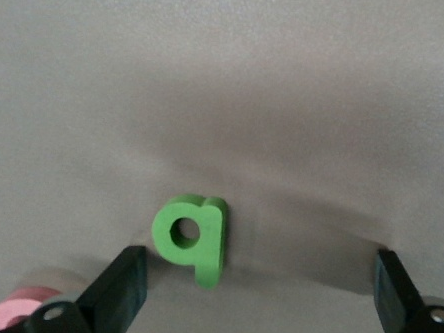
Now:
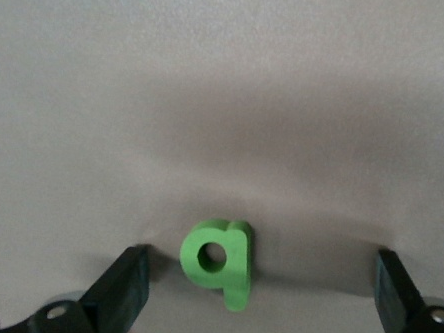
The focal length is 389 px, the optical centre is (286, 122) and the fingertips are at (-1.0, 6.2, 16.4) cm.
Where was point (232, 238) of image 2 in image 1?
[207, 214]
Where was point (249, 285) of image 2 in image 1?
[222, 264]
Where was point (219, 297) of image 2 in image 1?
[190, 274]
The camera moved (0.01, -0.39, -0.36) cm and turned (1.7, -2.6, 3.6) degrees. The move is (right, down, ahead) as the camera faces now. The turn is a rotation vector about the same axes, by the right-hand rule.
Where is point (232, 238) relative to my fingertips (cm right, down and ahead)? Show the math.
In image 1: (207, 214)
Lens distortion: small
With the camera's turn undone = (207, 214) rotated by (-1.7, 2.6, -3.6) degrees = (231, 230)
Disparity in y = 230 - 238 = -8 px, too small to triangulate
Depth ≈ 13.7 cm
Right of the camera = (x - centre x) × depth / focal length = (232 - 286) × 13.7 / 389 = -1.9 cm
Down from the camera = (y - centre y) × depth / focal length = (238 - 122) × 13.7 / 389 = 4.1 cm
From the fingertips = (right, down, depth) - fingertips = (-1.9, 4.1, 13.7) - (-1.0, 6.2, 16.4) = (-0.9, -2.1, -2.7) cm
If I closed now, would that point be between the fingertips? no
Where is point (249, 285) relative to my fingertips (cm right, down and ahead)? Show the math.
In image 1: (222, 264)
Lens distortion: small
With the camera's turn undone = (222, 264) rotated by (-1.7, 2.6, -3.6) degrees = (249, 280)
Disparity in y = 280 - 285 = -5 px, too small to triangulate
Depth ≈ 14.5 cm
Right of the camera = (x - centre x) × depth / focal length = (249 - 286) × 14.5 / 389 = -1.4 cm
Down from the camera = (y - centre y) × depth / focal length = (285 - 122) × 14.5 / 389 = 6.1 cm
From the fingertips = (right, down, depth) - fingertips = (-1.4, 6.1, 14.5) - (-1.0, 6.2, 16.4) = (-0.4, -0.1, -1.9) cm
If I closed now, would that point be between the fingertips? yes
